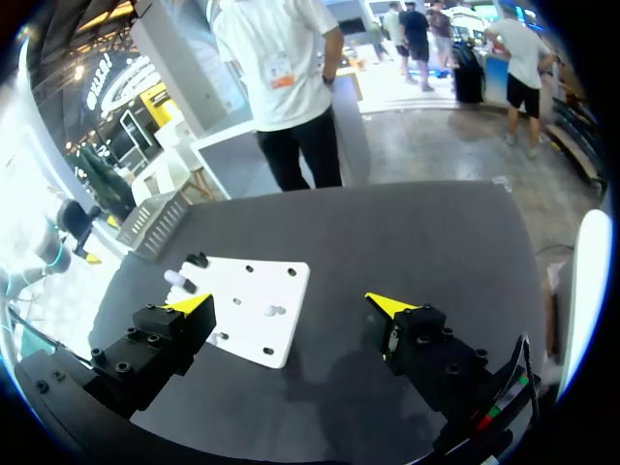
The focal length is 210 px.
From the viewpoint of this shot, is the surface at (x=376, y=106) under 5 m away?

Yes

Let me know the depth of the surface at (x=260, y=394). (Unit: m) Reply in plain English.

Along the camera's viewing axis, the surface at (x=260, y=394) is 0.196 m out.

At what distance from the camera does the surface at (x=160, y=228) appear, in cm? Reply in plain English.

The depth of the surface at (x=160, y=228) is 50.3 cm.

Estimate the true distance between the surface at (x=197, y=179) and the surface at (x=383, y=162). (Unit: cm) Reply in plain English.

The estimated distance from the surface at (x=383, y=162) to the surface at (x=197, y=179) is 198.1 cm.

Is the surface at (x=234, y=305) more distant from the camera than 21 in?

No

